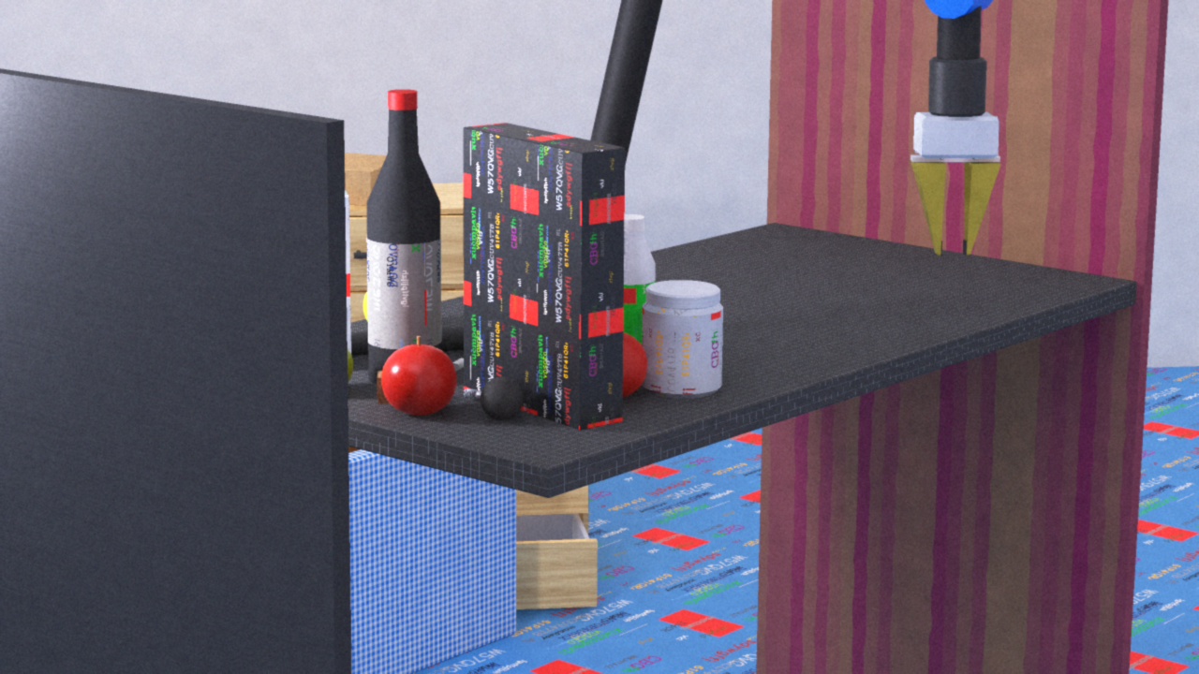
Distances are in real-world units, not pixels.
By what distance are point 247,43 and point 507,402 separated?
11.380ft

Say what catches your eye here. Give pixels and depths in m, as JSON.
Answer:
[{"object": "box", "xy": [545, 270], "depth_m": 2.581}, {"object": "ball", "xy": [501, 398], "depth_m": 2.584}]

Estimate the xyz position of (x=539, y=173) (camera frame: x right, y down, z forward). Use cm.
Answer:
(-5.8, -15.8, 256.8)

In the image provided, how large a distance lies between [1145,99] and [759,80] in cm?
291.0

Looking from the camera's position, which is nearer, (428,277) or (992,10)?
(428,277)

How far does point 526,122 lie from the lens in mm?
6038

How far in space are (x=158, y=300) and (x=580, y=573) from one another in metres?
2.368

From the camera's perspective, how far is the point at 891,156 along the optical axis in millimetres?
3468

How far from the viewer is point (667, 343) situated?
2.680m

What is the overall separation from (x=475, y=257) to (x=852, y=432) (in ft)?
3.442

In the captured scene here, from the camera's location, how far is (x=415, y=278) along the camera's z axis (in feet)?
8.878

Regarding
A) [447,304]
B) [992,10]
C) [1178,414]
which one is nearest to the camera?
[447,304]

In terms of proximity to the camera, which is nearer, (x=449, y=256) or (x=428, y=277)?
(x=428, y=277)

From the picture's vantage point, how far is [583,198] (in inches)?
99.28

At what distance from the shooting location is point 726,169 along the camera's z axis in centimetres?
613.1

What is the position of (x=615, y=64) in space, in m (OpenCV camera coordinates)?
(0.017, -0.291, 2.825)

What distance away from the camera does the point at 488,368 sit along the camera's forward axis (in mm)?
2679

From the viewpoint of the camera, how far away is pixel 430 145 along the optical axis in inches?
236.98
